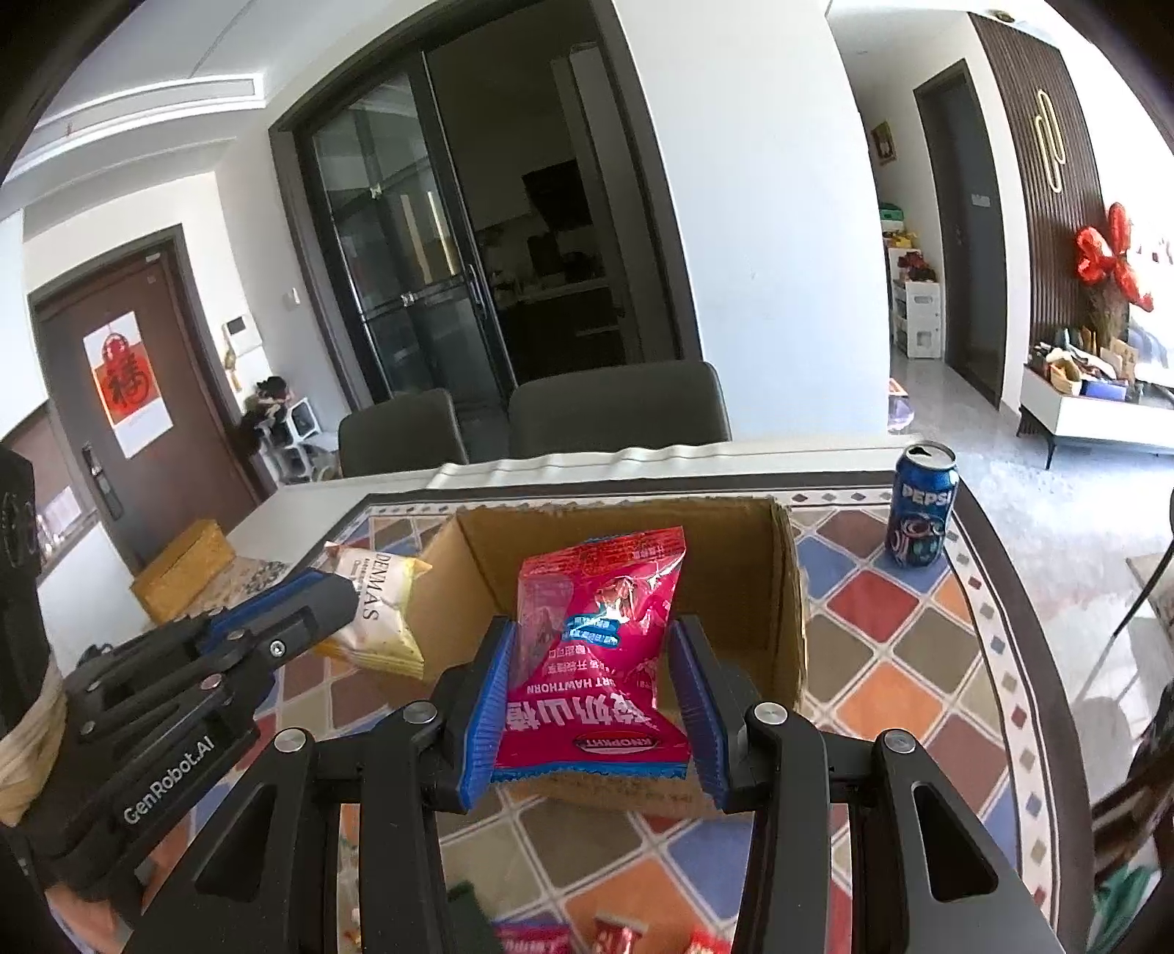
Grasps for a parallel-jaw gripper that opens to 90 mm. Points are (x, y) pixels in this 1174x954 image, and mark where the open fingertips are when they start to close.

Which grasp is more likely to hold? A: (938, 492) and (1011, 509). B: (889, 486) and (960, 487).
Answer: B

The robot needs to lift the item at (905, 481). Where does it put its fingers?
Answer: [[883, 476], [966, 495]]

